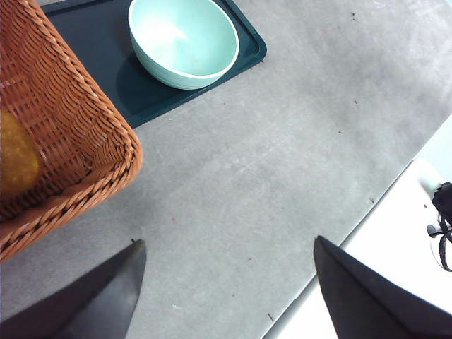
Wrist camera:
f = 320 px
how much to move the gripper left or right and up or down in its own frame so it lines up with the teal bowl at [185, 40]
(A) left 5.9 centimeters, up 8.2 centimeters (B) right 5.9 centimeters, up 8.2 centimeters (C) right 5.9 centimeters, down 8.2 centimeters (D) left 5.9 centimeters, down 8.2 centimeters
A
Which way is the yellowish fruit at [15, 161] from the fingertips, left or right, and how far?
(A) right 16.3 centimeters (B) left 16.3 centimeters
B
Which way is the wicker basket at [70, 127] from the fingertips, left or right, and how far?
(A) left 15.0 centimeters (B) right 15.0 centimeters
A
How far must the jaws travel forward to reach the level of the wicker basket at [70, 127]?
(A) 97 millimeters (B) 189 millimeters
B
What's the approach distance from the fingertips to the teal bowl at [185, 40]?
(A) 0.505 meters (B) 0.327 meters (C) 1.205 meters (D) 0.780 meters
B
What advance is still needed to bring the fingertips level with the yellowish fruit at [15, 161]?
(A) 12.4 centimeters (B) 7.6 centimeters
A
